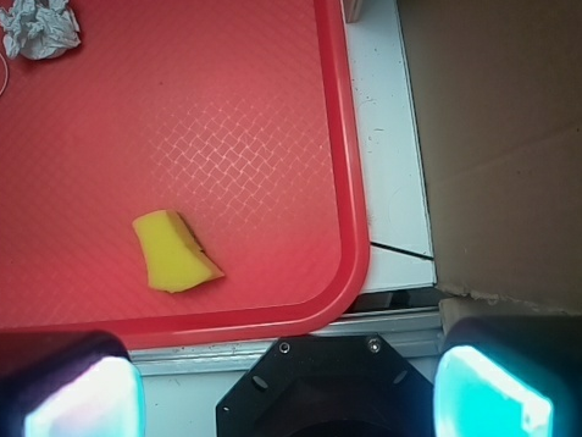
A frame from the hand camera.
For the spot at pixel [515, 70] and the spot at pixel [177, 140], whose distance to the camera is larger? the spot at pixel [177, 140]
Where along the depth axis is the sponge seen at [175, 253], counting from the camera? Use centimetres. 25.7 cm
Where along the depth axis is the spot at pixel [416, 99], counting from the camera? Use centimetres. 28.7 cm
What's the distance to the spot at pixel [59, 234] from the camera position? Use centimetres. 28.6 cm
Depth estimate for the spot at pixel [104, 147], please. Use centimetres. 28.9 cm
what is distance of the spot at pixel [45, 222] to the camera
Use centimetres. 28.6 cm
Estimate the distance that separates the sponge seen at [175, 253] and the spot at pixel [59, 234]. Use centimetres. 10.1 cm
Depth estimate for the spot at pixel [431, 331], please. Use centimetres. 28.4 cm
